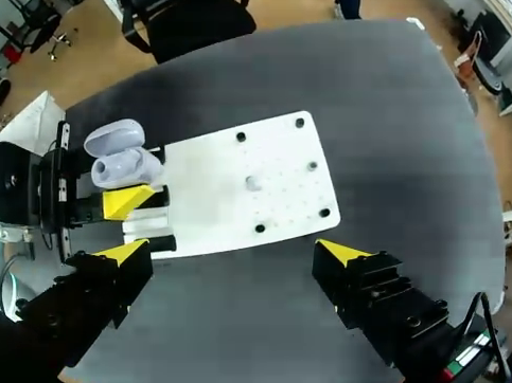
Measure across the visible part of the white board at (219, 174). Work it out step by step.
True size ≈ 15.8 cm
Endpoints: (209, 134), (238, 248)
Size in the image = √((238 − 209)² + (248 − 134)²) = 118 px
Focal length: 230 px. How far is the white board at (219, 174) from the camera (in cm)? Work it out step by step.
Depth = focal length × true size ÷ size in the image = 230 × 15.8 ÷ 118 = 30.8 cm
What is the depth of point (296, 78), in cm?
32.1
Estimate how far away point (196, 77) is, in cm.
35.2
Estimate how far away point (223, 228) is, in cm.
27.4
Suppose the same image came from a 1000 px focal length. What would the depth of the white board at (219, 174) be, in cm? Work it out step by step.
Depth = focal length × true size ÷ size in the image = 1000 × 15.8 ÷ 118 = 133.9 cm
